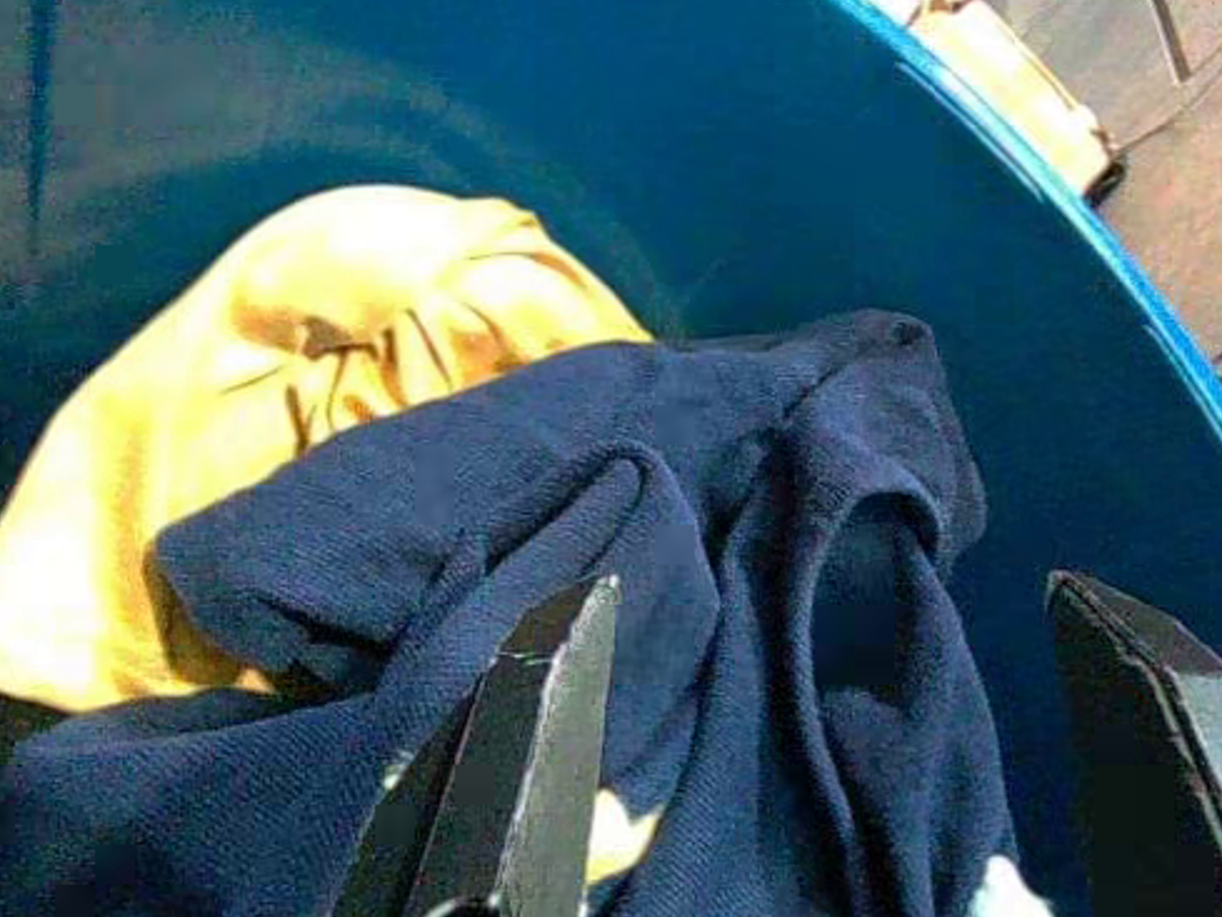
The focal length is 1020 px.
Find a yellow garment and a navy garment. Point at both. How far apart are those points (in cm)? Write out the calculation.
Yellow garment: at (376, 298), depth ≈ 21.5 cm
Navy garment: at (775, 490), depth ≈ 22.7 cm
Difference across the image ≈ 9.4 cm
Depth difference = 22.7 − 21.5 = 1.2 cm
Distance = √(difference across the image² + depth difference²) = √(9.4² + 1.2²) = 9.5 cm
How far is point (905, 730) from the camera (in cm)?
21.2
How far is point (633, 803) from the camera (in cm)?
17.9
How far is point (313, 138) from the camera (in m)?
0.21
